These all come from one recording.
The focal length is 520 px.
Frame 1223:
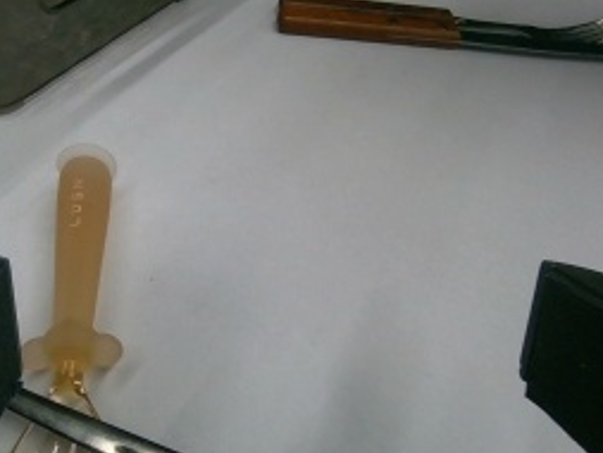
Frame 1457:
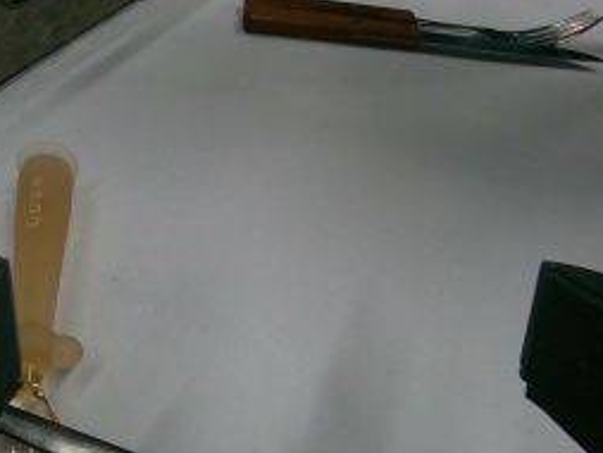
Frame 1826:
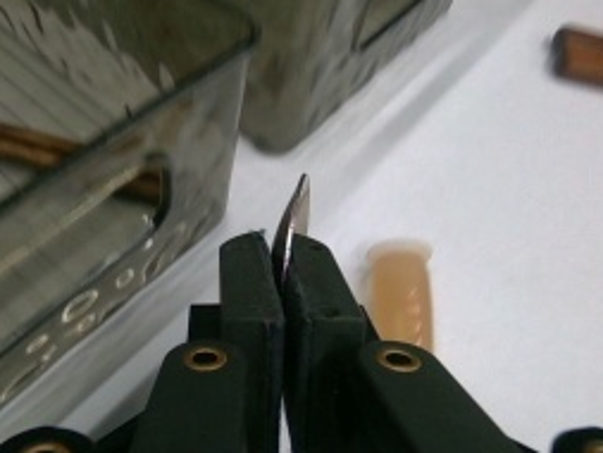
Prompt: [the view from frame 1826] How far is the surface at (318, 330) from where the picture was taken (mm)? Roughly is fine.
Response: 78

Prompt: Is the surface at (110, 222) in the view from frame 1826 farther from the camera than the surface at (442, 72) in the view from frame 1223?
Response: No

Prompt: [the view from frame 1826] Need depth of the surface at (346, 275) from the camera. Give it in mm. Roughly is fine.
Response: 184

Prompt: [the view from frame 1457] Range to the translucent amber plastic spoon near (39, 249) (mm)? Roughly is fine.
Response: 145

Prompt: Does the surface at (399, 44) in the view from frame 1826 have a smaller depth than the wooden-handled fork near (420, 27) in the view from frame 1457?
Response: Yes

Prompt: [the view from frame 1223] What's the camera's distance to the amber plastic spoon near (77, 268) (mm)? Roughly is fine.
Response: 147

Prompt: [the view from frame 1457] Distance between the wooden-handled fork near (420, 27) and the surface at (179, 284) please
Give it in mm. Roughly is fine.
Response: 217

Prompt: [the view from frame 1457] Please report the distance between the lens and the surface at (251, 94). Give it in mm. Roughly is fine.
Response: 243

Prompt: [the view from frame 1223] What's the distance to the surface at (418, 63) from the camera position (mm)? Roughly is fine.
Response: 284

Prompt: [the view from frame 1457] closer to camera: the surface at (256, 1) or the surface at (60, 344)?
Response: surface at (60, 344)

